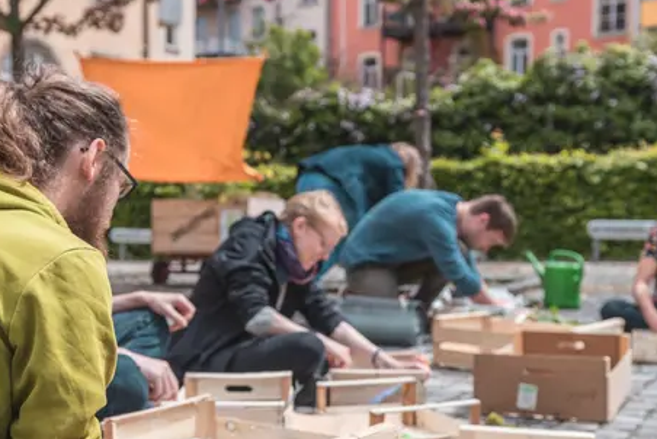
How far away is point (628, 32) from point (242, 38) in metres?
5.59

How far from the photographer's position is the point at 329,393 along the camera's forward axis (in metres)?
3.85

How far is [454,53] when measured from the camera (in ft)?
48.0

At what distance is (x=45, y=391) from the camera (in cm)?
139

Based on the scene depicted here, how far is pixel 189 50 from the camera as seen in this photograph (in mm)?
8971

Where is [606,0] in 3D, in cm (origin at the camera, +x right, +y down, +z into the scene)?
(202, -158, 725)

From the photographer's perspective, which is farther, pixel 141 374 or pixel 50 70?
pixel 141 374

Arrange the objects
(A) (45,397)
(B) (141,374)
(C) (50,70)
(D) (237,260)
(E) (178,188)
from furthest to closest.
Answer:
(E) (178,188), (D) (237,260), (B) (141,374), (C) (50,70), (A) (45,397)

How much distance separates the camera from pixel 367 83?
1399cm

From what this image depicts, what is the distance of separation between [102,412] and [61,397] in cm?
211

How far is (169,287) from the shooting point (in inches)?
394

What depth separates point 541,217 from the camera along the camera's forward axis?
45.9ft

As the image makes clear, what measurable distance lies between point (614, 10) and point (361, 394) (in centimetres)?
557

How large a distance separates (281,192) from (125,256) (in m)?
2.48

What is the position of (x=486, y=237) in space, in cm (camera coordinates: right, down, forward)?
(100, 12, 625)

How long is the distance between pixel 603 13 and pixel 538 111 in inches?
311

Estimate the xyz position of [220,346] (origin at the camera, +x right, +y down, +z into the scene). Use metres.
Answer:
(-0.47, 0.55, 4.17)

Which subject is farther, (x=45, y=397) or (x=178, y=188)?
(x=178, y=188)

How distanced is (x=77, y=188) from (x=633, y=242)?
12179 mm

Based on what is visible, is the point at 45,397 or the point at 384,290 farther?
the point at 384,290

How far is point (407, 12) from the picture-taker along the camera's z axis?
8.70m

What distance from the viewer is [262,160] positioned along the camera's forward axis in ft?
51.6

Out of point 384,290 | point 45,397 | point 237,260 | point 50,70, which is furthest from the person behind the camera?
point 384,290
